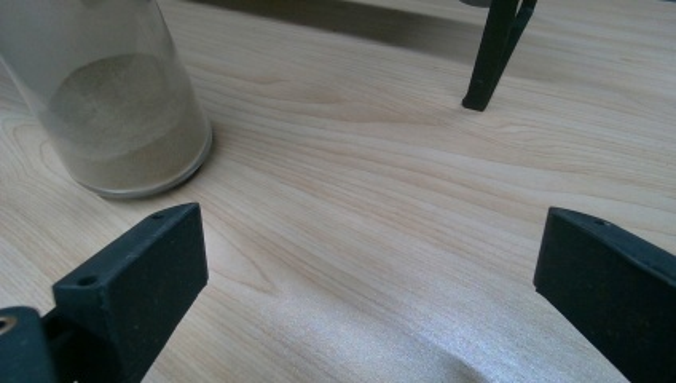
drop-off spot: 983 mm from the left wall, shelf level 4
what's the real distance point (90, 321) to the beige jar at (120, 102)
Looks like 84 millimetres.

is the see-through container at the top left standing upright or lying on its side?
standing upright

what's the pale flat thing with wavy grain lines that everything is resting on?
a wood-grain surface, like a tabletop

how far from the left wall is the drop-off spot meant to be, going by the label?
983 mm

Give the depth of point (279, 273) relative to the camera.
Roughly 112 millimetres.

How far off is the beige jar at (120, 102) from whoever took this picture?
It's about 110 millimetres away.

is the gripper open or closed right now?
the gripper is open, with a wide gap between its two dark fingers.

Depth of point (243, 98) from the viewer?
About 187 millimetres.

